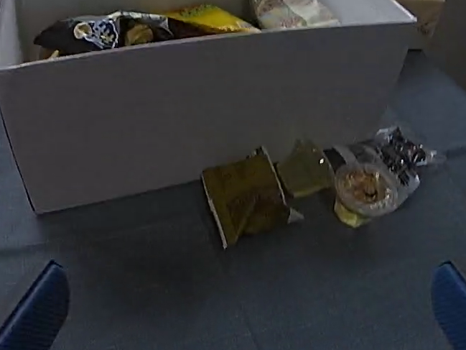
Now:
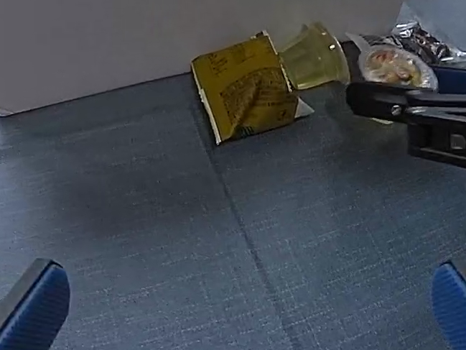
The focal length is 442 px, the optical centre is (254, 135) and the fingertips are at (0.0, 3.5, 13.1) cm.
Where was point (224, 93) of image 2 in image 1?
[229, 205]
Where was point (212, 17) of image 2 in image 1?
[217, 136]
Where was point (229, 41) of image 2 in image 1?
[233, 157]
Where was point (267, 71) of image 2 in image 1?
[265, 189]
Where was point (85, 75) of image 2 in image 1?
[111, 183]
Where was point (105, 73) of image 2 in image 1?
[128, 181]
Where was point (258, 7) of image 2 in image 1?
[257, 128]
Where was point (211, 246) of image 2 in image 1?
[219, 330]
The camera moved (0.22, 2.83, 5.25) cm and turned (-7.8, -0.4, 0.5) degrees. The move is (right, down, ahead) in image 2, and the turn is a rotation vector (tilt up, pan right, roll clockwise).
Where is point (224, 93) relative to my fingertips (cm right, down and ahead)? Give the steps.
Match in image 1: (229, 205)
Lens distortion: small
With the camera's turn undone = (229, 205) rotated by (7.8, 0.4, -0.5) degrees = (233, 144)
Disparity in y = 144 - 93 = 51 px
Pixels from centre = 144 - 135 = 9 px
Depth = (focal length * move down - pixels from centre * move ahead) / disparity = (442 * 2.83 - 9 * 5.25) / 51 = (1250.86 - 47.25) / 51 = 1203.61 / 51 = 23.6 cm
Right of the camera = (x - centre x) * depth / focal length = (224 - 254) * 23.6 / 442 = -1.6 cm
Down from the camera = (y - centre y) * depth / focal length = (93 - 135) * 23.6 / 442 = -2.2 cm
Offset = (right, down, depth) - fingertips = (-1.6, -2.2, 23.6) - (0.0, 3.5, 13.1) = (-1.6, -5.7, 10.5) cm
If I closed now, would that point be between the fingertips? no
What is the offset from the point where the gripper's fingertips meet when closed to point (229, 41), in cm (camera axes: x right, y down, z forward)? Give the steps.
Match in image 1: (233, 157)
Lens distortion: small
With the camera's turn undone = (233, 157) rotated by (7.8, 0.4, -0.5) degrees = (236, 97)
Disparity in y = 97 - 41 = 56 px
Pixels from centre = 97 - 135 = -38 px
Depth = (focal length * move down - pixels from centre * move ahead) / disparity = (442 * 2.83 - (-38) * 5.25) / 56 = (1250.86 - (-199.5)) / 56 = 1450.36 / 56 = 25.9 cm
Right of the camera = (x - centre x) * depth / focal length = (229 - 254) * 25.9 / 442 = -1.5 cm
Down from the camera = (y - centre y) * depth / focal length = (41 - 135) * 25.9 / 442 = -5.5 cm
Offset = (right, down, depth) - fingertips = (-1.5, -5.5, 25.9) - (0.0, 3.5, 13.1) = (-1.5, -9.0, 12.8) cm
If I closed now, would that point be between the fingertips? no
